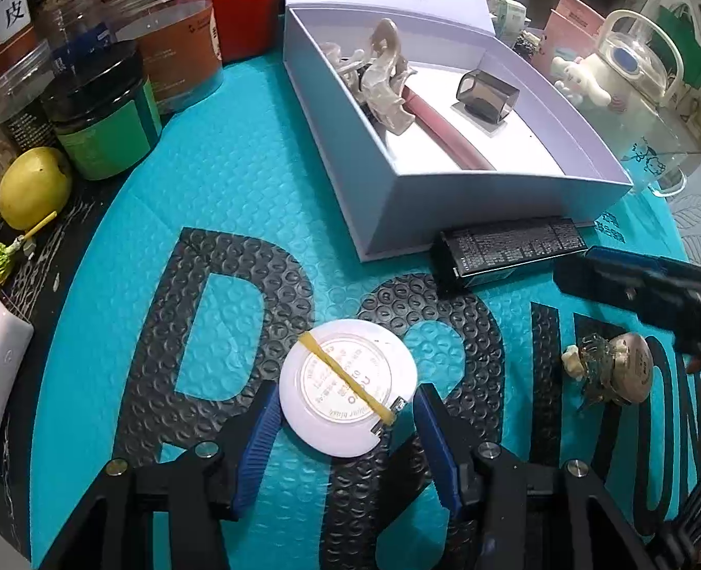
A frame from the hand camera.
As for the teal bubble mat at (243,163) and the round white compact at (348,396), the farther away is the teal bubble mat.
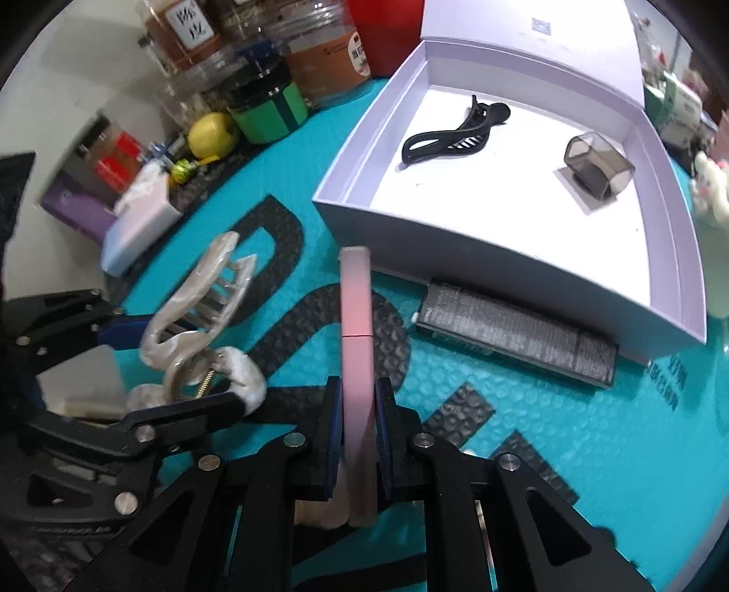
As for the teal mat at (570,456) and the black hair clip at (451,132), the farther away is the black hair clip.
